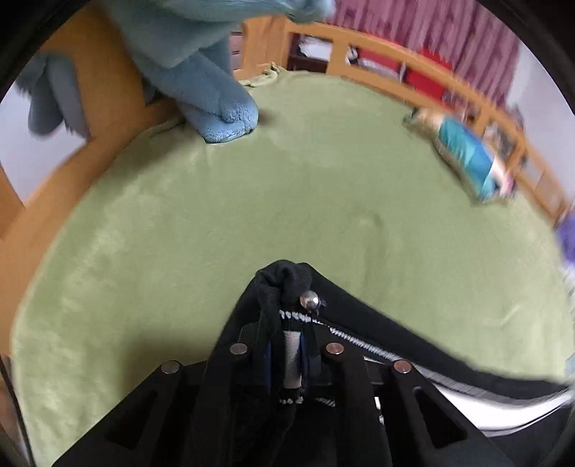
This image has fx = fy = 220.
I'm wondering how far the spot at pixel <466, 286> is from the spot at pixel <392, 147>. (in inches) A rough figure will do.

Best guess: 13 in.

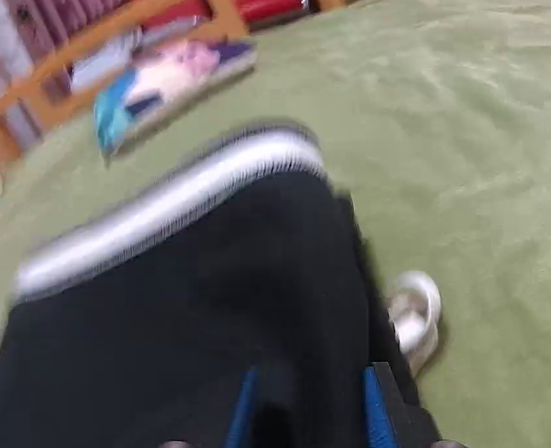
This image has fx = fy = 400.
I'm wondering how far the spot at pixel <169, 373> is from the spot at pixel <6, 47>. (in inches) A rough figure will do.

Best guess: 114 in.

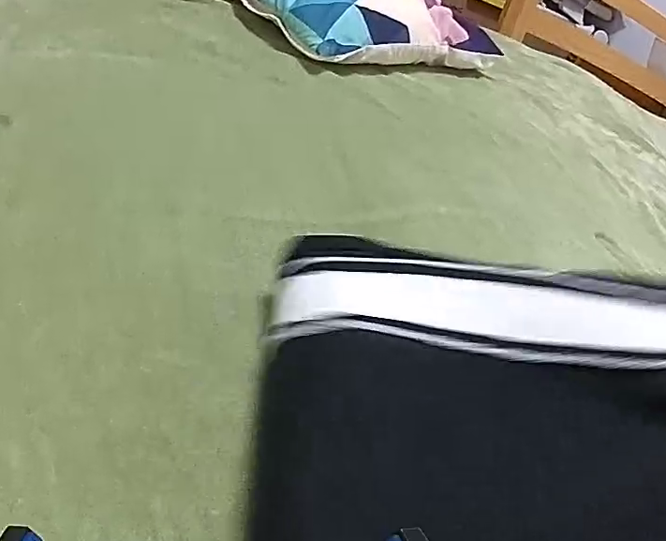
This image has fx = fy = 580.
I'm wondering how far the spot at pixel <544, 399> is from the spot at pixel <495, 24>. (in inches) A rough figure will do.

Best guess: 43 in.

